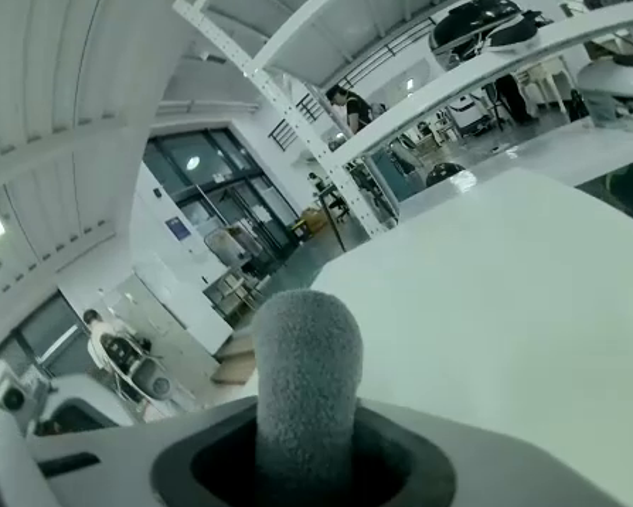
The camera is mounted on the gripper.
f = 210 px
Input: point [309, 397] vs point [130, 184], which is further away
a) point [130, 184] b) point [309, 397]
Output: a
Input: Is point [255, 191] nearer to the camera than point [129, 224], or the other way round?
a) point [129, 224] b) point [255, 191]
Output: a
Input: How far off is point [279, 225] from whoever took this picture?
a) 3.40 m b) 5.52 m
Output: b
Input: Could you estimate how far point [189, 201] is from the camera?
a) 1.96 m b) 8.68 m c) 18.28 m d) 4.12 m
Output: d
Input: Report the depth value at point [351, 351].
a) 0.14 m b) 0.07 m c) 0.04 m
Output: b
